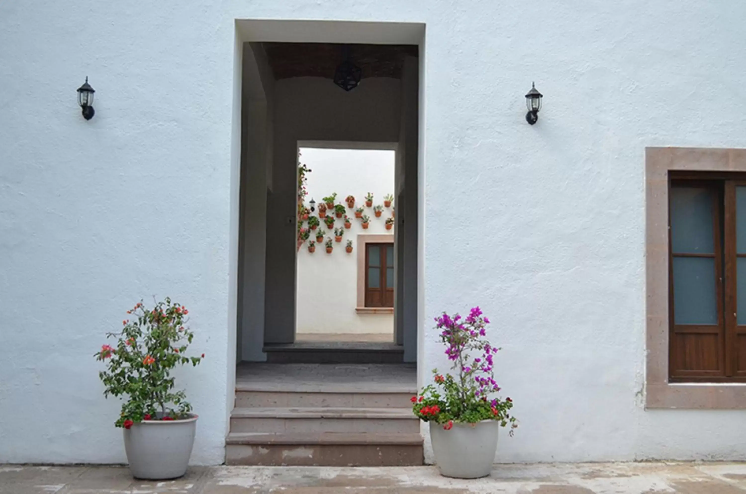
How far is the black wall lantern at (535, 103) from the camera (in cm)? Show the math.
Edges: (534, 82), (528, 123)
Real size ≈ 29.2 cm
Size in the image = sqrt((534 - 528)^2 + (123 - 82)^2) = 41 px
Focal length ≈ 830 px
Depth = focal length * real size / size in the image = 830 * 29.2 / 41 = 591.1 cm
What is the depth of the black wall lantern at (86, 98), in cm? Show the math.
Edges: (86, 77), (85, 119)
Real size ≈ 29.2 cm
Size in the image = sqrt((86 - 85)^2 + (119 - 77)^2) = 42 px
Depth = focal length * real size / size in the image = 830 * 29.2 / 42 = 577.0 cm
